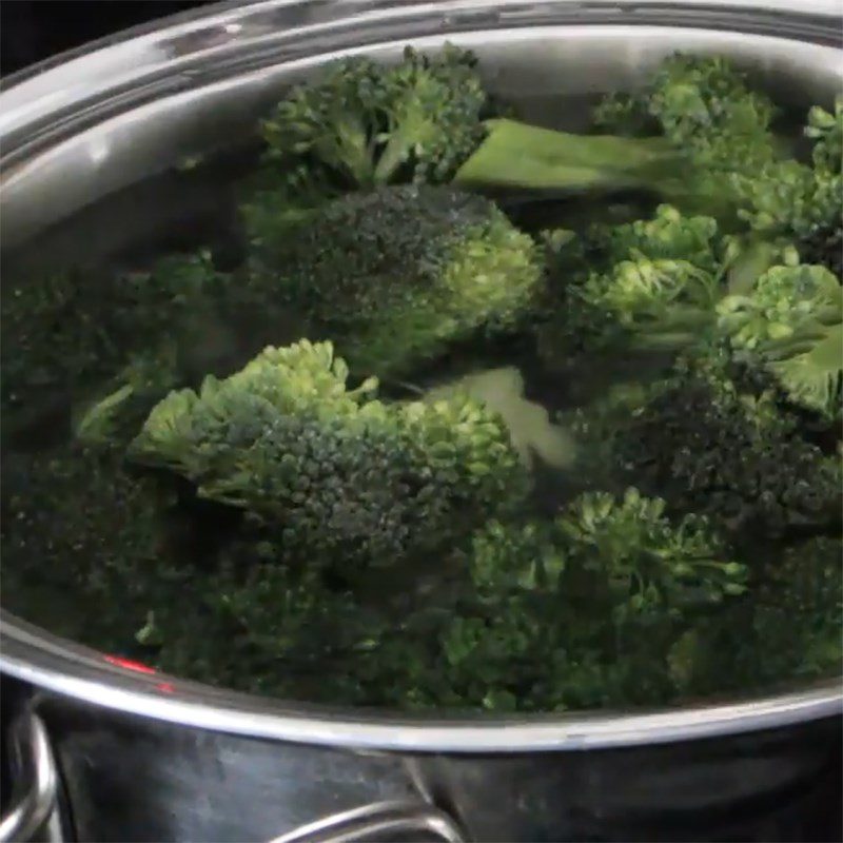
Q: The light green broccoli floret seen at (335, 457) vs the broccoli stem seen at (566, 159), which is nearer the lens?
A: the light green broccoli floret
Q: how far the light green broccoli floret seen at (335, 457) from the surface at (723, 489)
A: about 7.4 centimeters
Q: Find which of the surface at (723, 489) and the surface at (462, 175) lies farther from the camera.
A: the surface at (462, 175)
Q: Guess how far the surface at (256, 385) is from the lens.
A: about 40.6 centimeters
